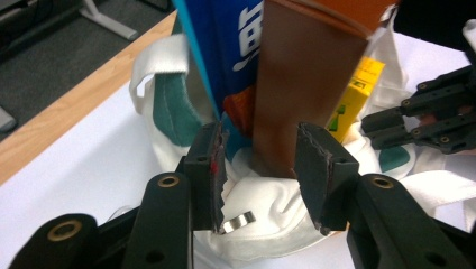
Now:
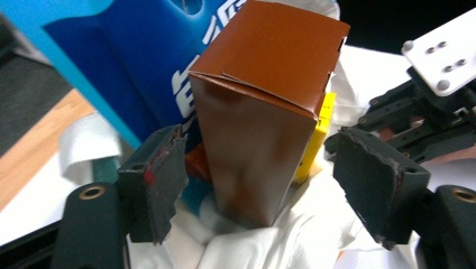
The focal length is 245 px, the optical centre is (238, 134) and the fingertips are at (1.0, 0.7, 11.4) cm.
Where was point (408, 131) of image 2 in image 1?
[453, 118]
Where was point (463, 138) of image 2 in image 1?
out of view
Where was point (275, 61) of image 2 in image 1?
out of view
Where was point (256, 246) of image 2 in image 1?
[283, 188]
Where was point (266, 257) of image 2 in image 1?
[290, 199]
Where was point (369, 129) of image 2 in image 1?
[411, 113]
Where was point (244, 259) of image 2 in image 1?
[269, 197]
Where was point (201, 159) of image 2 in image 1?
[246, 104]
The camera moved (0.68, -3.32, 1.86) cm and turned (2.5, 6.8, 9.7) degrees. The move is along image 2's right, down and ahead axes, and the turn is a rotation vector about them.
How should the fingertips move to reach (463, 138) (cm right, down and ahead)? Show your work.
In image 1: out of view, so can't triangulate
Depth ~ 19.5 cm
Right of the camera ~ 18.1 cm
Down from the camera ~ 0.3 cm
Offset = (right, down, depth) - fingertips = (18.1, 0.3, 19.5) - (1.0, 0.7, 11.4) = (17.1, -0.4, 8.1) cm
Between the fingers? no
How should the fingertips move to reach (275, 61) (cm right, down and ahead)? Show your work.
In image 1: out of view, so can't triangulate
Depth ~ 9.9 cm
Right of the camera = (x - centre x) * depth / focal length = (275 - 238) * 9.9 / 245 = 1.5 cm
Down from the camera = (y - centre y) * depth / focal length = (61 - 134) * 9.9 / 245 = -2.9 cm
Offset = (right, down, depth) - fingertips = (1.5, -2.9, 9.9) - (1.0, 0.7, 11.4) = (0.5, -3.6, -1.5) cm
Between the fingers? no
